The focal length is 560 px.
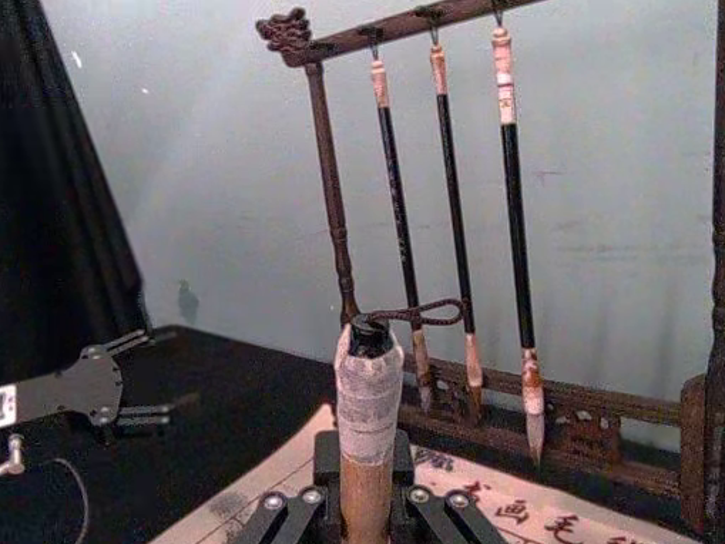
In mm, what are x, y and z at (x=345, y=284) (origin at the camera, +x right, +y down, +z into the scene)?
(-14, 9, 441)

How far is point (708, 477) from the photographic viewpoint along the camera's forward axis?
0.974 feet

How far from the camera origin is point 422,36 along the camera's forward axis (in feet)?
1.552

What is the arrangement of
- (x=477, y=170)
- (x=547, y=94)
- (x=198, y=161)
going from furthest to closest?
(x=198, y=161)
(x=477, y=170)
(x=547, y=94)

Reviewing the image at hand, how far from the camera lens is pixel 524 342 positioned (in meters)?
0.347

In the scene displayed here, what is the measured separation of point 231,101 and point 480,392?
18.31 inches

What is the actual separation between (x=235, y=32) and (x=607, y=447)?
548mm

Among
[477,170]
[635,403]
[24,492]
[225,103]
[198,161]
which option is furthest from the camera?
[198,161]

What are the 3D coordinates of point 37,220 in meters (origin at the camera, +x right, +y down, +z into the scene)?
(-0.545, -0.087, 0.910)

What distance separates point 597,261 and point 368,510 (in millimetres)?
361

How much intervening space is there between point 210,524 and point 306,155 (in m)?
0.376

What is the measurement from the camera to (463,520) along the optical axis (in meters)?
0.128

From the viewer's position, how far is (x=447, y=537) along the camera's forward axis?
122 millimetres

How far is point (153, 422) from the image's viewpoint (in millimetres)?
394

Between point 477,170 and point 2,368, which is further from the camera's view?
point 2,368

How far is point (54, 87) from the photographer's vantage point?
894mm

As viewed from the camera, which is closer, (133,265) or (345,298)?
(345,298)

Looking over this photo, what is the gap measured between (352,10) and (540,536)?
17.91 inches

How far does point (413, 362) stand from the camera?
1.355ft

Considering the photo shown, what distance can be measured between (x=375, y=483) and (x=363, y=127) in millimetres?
458

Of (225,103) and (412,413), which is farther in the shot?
(225,103)

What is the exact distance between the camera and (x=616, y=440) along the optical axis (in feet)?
1.132

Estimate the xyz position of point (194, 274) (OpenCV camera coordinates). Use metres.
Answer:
(-0.260, 0.003, 0.857)
